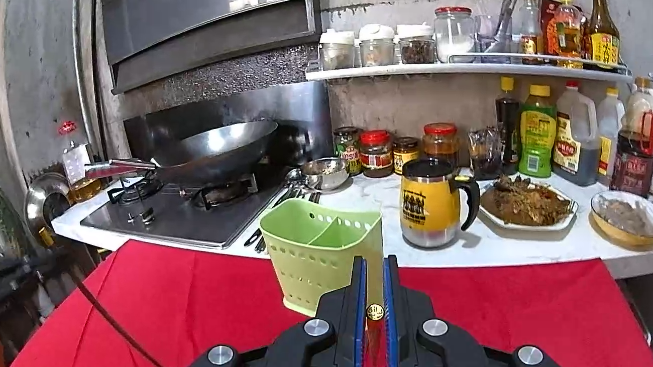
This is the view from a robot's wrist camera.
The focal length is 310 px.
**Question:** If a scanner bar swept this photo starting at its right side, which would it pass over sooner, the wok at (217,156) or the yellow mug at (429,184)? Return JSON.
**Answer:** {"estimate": "the yellow mug"}

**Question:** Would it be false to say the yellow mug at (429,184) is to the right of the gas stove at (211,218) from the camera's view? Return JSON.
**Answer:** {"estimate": "no"}

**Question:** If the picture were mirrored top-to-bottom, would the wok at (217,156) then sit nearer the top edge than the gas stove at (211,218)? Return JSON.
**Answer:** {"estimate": "no"}

